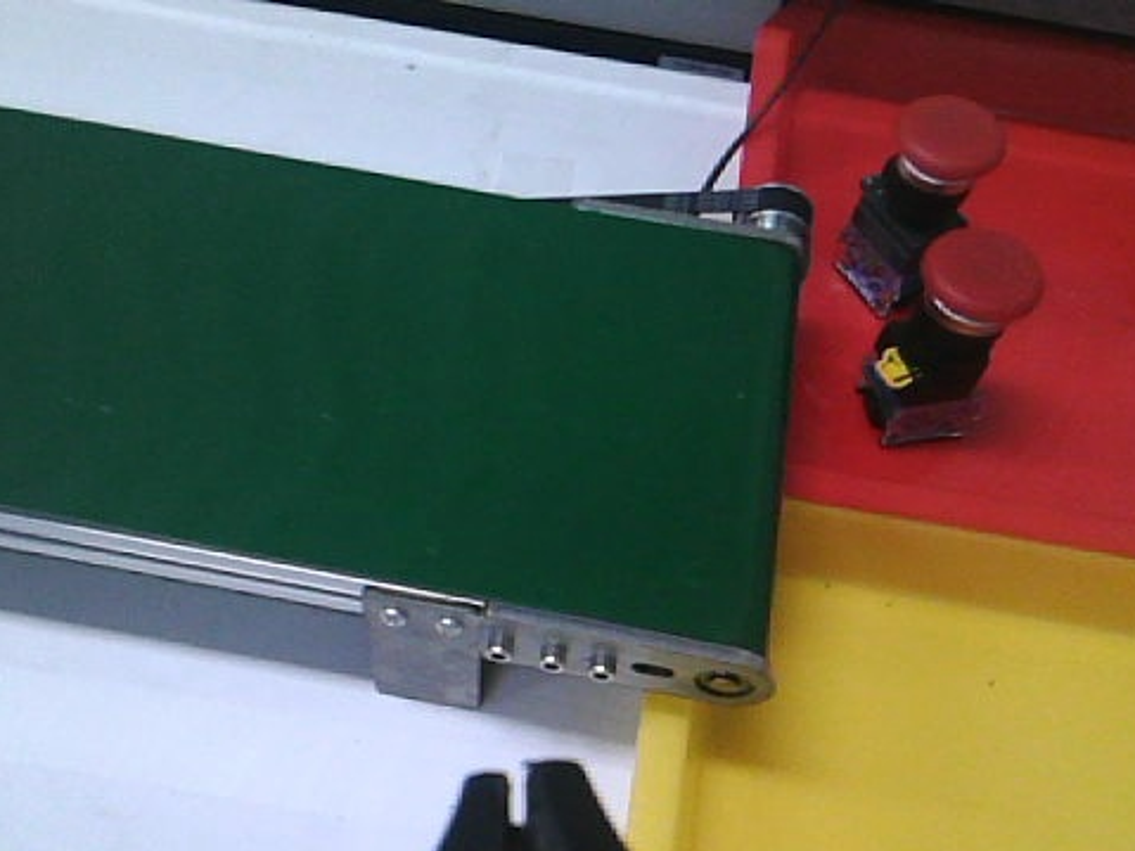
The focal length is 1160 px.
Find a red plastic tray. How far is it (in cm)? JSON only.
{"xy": [1129, 432], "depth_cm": 44.0}
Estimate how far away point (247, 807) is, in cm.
35.7
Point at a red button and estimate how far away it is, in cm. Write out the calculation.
Position in the image: (951, 136)
Endpoints: (899, 138), (1003, 138)
Span in pixels = 1003 - 899 = 104 px
Actual span ≈ 3.5 cm
Depth = focal length · actual span / span in pixels = 1160 · 3.5 / 104 = 39.0 cm
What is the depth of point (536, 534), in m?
0.33
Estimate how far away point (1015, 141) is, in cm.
51.6
